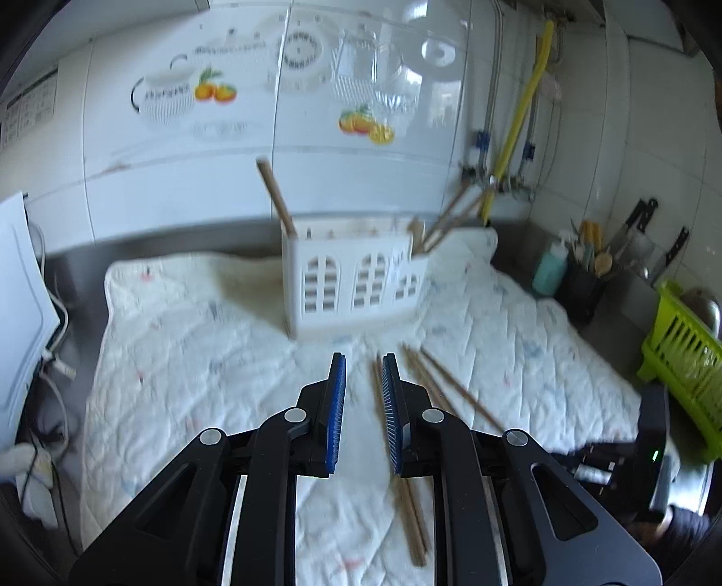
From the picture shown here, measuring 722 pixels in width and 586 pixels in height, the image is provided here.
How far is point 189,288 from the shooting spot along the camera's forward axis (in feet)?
1.24

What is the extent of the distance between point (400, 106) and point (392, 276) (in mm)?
297

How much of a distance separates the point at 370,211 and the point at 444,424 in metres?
0.45

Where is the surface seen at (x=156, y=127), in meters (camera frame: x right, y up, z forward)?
(-0.300, 0.237, 0.264)

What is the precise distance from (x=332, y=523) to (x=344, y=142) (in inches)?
19.14

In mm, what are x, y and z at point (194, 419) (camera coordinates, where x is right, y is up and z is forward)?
(-174, -131, 224)

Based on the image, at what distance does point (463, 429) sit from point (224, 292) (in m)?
0.42

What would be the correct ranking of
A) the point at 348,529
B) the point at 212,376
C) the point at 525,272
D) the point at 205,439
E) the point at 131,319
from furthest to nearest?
the point at 525,272
the point at 131,319
the point at 212,376
the point at 348,529
the point at 205,439

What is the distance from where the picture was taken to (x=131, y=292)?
33.0 centimetres

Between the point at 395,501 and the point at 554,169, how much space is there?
30.64 inches

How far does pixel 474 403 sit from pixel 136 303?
510 mm

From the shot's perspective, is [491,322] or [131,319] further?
[491,322]

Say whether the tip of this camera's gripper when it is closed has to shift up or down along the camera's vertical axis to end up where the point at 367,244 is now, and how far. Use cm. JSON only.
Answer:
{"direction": "up", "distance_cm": 8.7}

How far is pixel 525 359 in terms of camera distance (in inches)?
14.17

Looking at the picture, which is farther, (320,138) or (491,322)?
(491,322)

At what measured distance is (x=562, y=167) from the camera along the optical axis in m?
0.53

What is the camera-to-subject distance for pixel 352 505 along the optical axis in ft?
0.60

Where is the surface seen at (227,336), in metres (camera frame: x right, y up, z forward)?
(-0.182, -0.060, 0.335)

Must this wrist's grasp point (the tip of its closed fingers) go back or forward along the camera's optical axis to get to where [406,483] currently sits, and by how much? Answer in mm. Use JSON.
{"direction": "forward", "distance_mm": 73}

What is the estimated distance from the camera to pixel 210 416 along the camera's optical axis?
0.763 feet

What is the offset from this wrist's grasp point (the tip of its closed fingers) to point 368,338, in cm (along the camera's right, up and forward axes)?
(0.7, -2.8, 24.2)

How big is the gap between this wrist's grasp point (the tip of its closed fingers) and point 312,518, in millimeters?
161

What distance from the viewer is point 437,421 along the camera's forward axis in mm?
73

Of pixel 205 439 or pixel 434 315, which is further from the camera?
pixel 434 315

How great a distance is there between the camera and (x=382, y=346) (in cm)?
36.3

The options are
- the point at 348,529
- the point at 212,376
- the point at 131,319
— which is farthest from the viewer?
the point at 131,319

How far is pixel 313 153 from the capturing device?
0.39m
